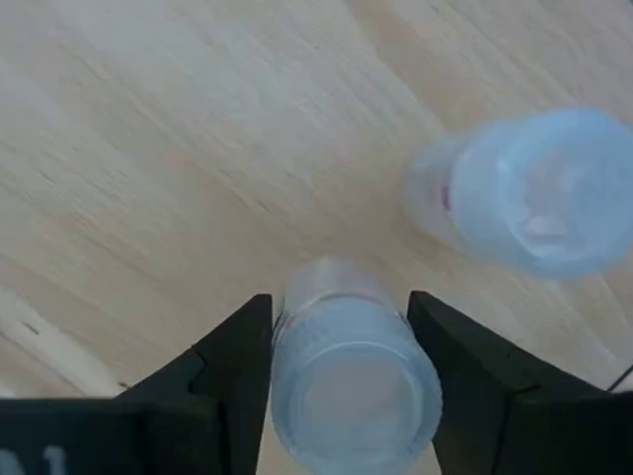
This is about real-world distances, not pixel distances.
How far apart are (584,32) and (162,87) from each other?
0.866ft

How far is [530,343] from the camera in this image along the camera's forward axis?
0.301 metres

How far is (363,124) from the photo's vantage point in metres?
0.273

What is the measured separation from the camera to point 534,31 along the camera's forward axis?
0.269m

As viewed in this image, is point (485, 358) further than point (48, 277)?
No

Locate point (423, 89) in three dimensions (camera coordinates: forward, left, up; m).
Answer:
(0.271, -0.067, 0.093)

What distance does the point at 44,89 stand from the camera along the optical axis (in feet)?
0.847

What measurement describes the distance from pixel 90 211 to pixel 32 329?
0.094 meters

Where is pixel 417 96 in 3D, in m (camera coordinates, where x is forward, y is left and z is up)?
(0.272, -0.063, 0.088)

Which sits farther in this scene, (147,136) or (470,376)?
(147,136)

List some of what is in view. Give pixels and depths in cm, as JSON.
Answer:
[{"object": "small bottle", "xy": [355, 376], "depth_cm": 8.0}]

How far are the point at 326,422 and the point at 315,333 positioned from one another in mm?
17

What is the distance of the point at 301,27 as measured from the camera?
10.30 inches

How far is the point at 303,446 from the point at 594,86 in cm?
29.6

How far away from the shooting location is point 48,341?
28.4cm

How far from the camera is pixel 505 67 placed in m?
0.272

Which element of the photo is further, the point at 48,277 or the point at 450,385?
the point at 48,277

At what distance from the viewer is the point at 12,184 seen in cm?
26.6
